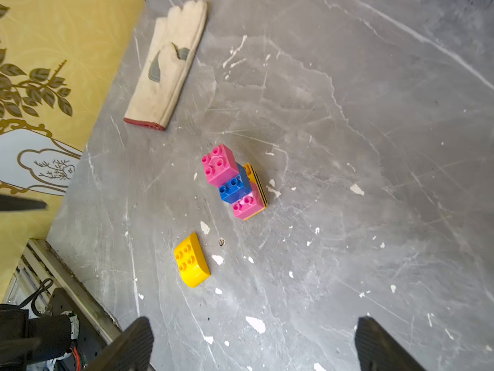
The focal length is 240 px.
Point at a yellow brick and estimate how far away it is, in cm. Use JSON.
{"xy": [192, 266], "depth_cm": 32.3}
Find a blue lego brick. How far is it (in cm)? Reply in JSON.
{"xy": [235, 189], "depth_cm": 27.4}
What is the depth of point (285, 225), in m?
0.293
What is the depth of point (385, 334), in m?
0.082
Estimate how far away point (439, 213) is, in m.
0.226
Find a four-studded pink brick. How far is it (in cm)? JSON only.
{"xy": [221, 170], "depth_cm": 26.7}
